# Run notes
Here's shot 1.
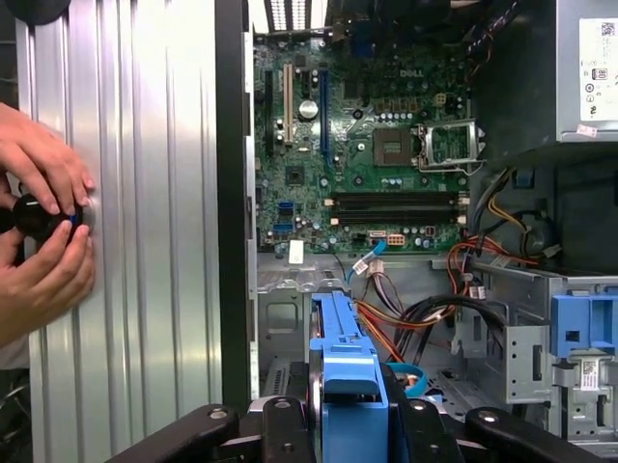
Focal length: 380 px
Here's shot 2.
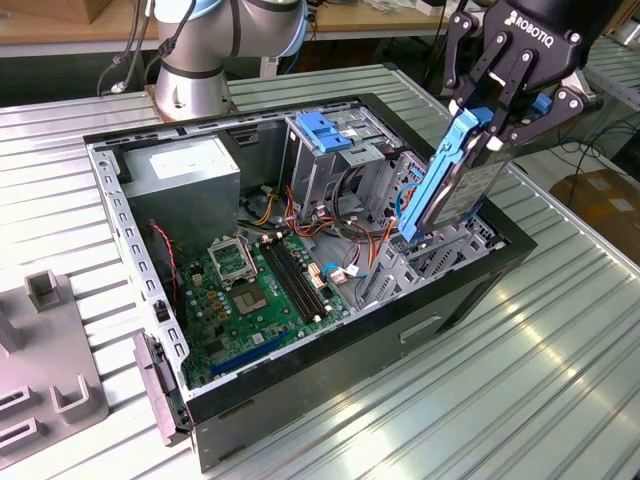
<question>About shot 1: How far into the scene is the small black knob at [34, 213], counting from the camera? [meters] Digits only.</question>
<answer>0.396</answer>
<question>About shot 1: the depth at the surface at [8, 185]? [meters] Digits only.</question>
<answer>0.406</answer>
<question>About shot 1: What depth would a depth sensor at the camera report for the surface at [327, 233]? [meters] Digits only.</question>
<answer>0.431</answer>
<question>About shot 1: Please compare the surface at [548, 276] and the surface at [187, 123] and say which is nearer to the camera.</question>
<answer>surface at [548, 276]</answer>
